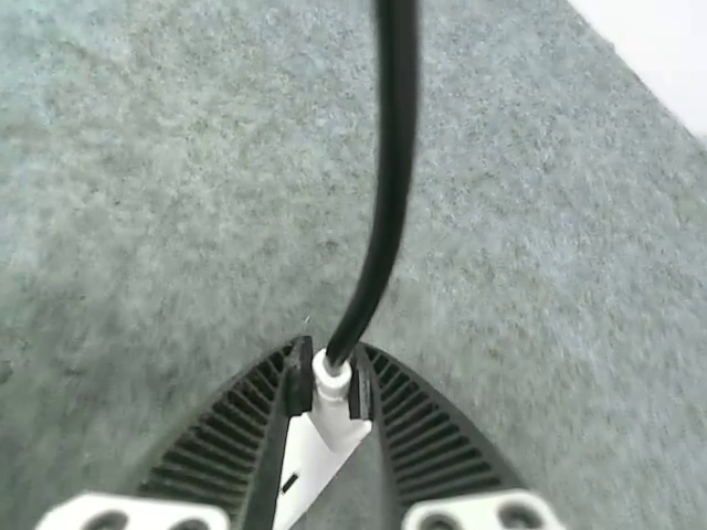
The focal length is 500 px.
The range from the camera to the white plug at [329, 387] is 0.124 m.
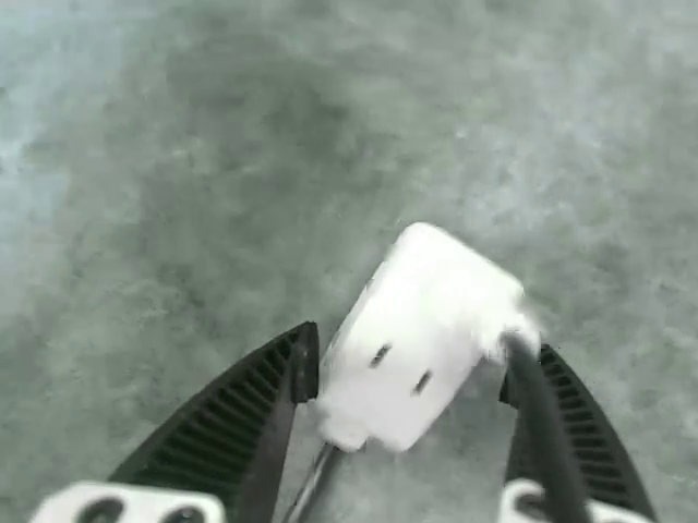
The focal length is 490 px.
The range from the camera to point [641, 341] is 0.134 m.
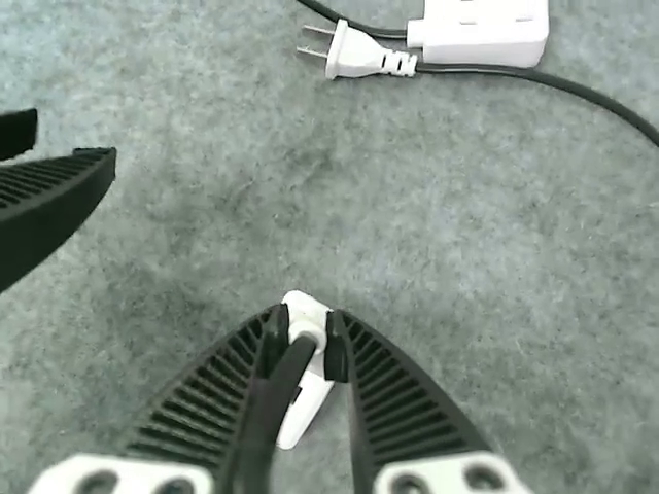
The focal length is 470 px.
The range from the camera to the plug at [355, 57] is 0.216 m.
